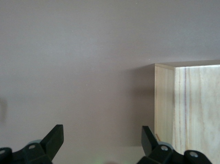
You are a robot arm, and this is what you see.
Is the fingertip distance to the box located at (187, 109) shorter than 30 in?
yes
